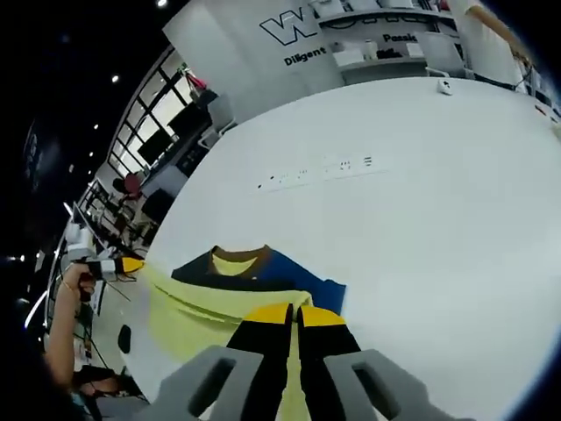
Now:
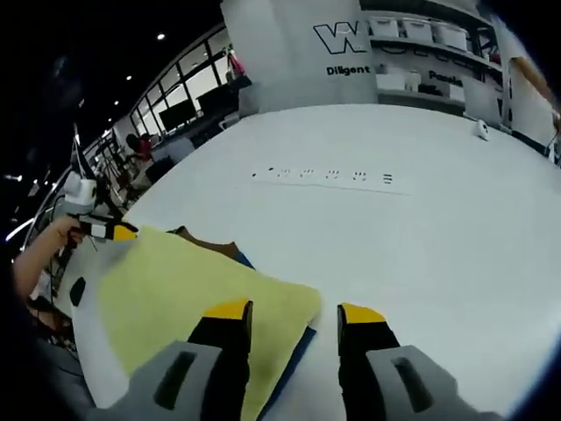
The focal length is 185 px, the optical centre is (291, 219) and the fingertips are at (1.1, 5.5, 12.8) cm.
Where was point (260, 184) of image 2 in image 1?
[264, 194]
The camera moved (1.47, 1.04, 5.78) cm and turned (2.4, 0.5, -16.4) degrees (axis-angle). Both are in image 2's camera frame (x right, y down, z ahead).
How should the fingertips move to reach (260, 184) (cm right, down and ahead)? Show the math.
Match in image 1: (264, 194)
Lens distortion: small
Corrected for the turn = (264, 194) rotated by (-2.4, -0.5, 16.4) degrees = (270, 195)
Disparity in y = 195 - 184 = 11 px
Pixels from centre = 195 - 219 = -24 px
Depth = (focal length * move down - pixels from centre * move ahead) / disparity = (185 * 1.04 - (-24) * 5.78) / 11 = (192.4 - (-138.72)) / 11 = 331.12 / 11 = 30.1 cm
Right of the camera: about -5.1 cm
Down from the camera: about -5.9 cm
From the fingertips = (right, down, depth) - fingertips = (-5.1, -5.9, 30.1) - (1.1, 5.5, 12.8) = (-6.2, -11.4, 17.3) cm
If I closed now, would that point be between the fingertips? no
